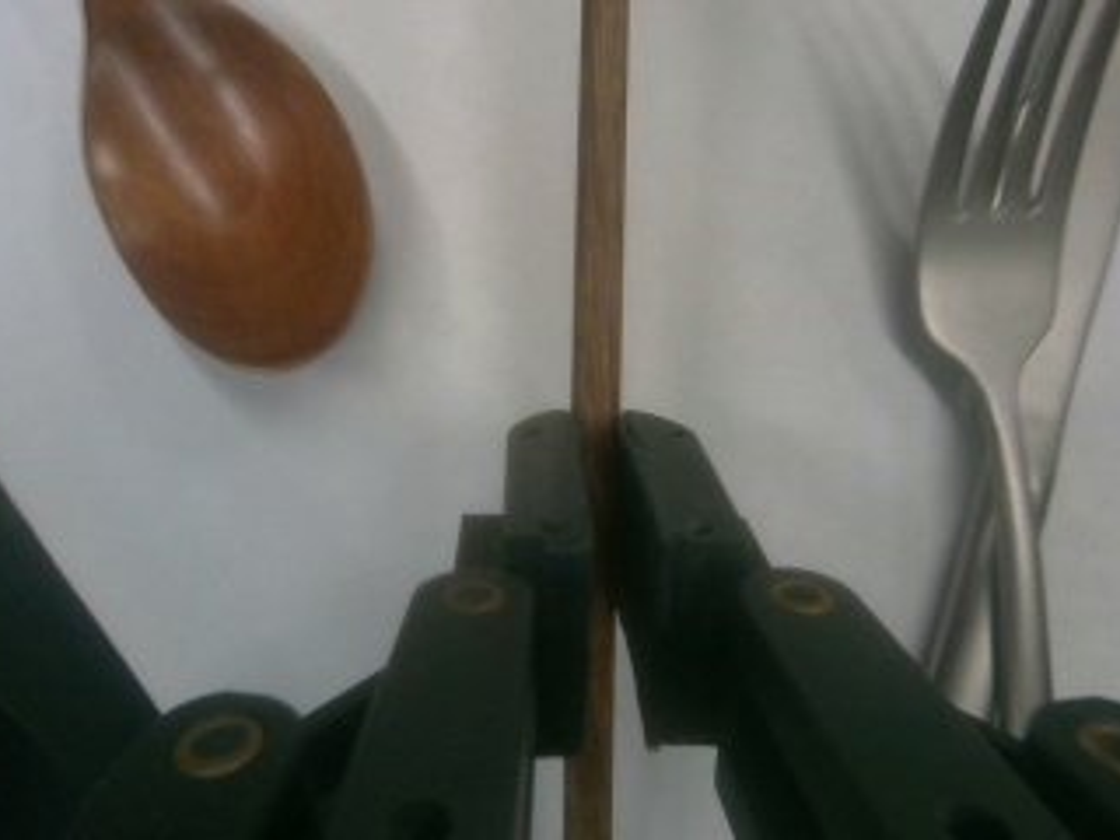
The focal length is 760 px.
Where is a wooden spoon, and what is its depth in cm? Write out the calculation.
Pixel: (222, 173)
Endpoints: (92, 183), (362, 183)
Span in pixels = 362 - 92 = 270 px
Physical span ≈ 4.1 cm
Distance from the camera = focal length * physical span / span in pixels = 760 * 4.1 / 270 = 11.5 cm
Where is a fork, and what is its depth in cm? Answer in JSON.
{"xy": [1013, 264], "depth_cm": 12.2}
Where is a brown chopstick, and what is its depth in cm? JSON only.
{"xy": [600, 211], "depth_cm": 8.6}
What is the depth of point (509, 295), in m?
0.133
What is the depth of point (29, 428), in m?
0.135
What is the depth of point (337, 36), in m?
0.133
